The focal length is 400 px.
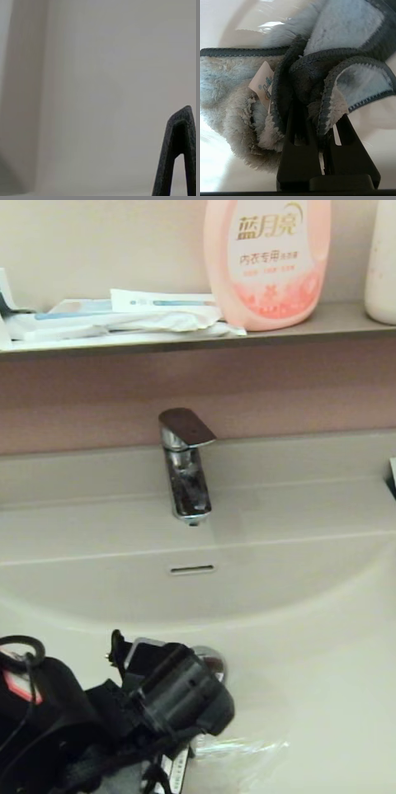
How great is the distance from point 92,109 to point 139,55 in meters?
0.058

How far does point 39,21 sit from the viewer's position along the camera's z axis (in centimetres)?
31.6

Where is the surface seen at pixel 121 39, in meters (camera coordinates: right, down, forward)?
(0.020, -0.045, 0.315)

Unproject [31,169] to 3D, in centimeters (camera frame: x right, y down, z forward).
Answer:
(-3.8, 4.3, 24.4)

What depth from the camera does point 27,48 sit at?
0.889ft

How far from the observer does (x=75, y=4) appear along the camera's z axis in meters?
0.350

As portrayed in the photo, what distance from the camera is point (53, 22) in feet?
1.108

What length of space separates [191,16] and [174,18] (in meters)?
0.015

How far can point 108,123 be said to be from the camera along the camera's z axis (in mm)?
267

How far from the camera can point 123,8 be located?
338 millimetres

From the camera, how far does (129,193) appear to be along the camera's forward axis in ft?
0.747

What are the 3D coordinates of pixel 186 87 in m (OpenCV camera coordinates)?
(0.062, -0.007, 0.276)

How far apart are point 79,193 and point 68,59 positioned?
0.112 meters

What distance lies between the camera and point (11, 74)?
234mm

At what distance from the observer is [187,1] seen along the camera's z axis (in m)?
0.332
